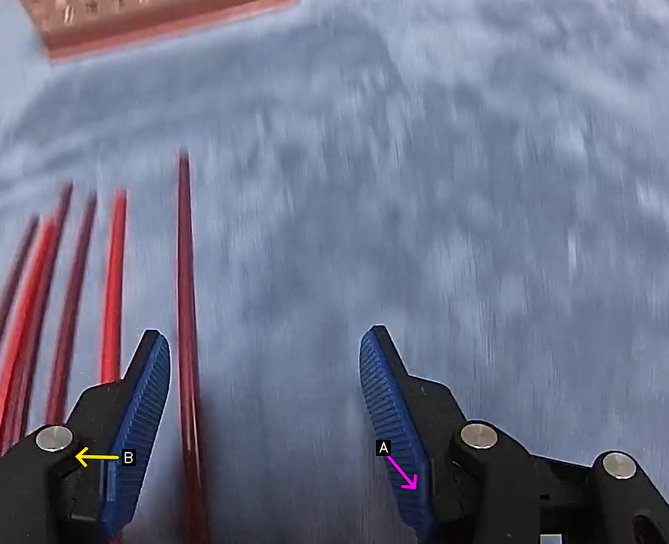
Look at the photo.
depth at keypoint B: 7 cm.
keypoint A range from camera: 8 cm.
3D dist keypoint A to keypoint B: 6 cm.
